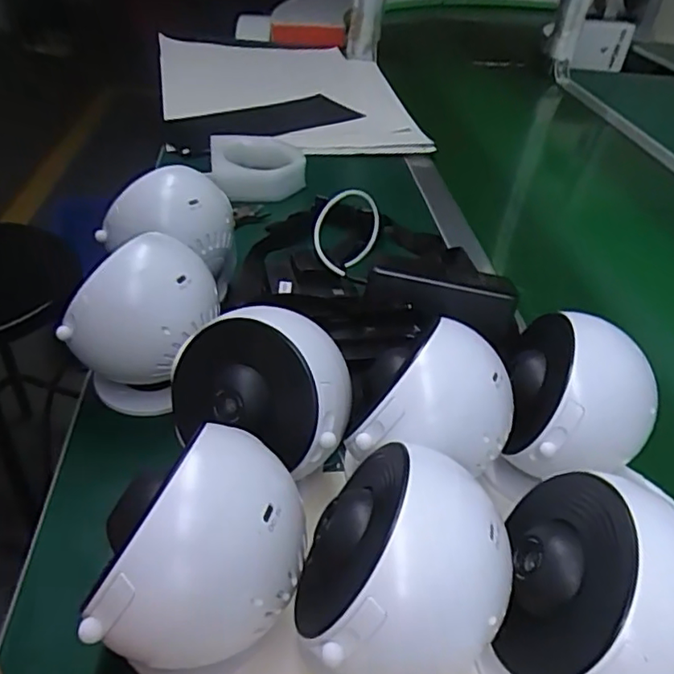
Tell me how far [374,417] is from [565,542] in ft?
0.371

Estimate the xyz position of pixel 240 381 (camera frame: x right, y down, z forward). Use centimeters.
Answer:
(-5.5, 2.5, 33.6)

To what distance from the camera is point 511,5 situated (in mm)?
2229

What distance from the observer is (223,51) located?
4.184ft

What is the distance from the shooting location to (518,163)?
4.772 feet

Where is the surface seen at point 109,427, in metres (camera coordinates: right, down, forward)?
(-0.167, 0.066, 0.432)

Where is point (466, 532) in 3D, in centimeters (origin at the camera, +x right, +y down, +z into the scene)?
(5.5, 8.4, 25.1)

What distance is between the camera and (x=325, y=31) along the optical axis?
1372 millimetres

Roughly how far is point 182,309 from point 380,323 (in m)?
0.174

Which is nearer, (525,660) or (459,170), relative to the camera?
(525,660)

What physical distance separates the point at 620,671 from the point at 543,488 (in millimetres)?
95

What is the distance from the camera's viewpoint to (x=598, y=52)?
176.0cm

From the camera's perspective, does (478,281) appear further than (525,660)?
Yes

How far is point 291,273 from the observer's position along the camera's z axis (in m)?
0.527

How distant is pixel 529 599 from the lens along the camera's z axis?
0.876 feet

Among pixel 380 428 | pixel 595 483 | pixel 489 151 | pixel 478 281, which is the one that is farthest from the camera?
pixel 489 151

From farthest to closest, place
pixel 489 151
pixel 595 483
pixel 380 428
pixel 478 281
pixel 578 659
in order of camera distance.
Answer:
pixel 489 151 > pixel 478 281 > pixel 380 428 > pixel 595 483 > pixel 578 659

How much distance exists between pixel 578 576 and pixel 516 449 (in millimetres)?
110

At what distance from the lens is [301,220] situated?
635 millimetres

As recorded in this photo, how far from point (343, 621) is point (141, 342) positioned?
0.225 meters

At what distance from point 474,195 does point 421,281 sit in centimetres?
108.4

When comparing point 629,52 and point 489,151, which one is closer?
point 489,151

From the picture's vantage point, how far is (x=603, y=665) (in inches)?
9.05
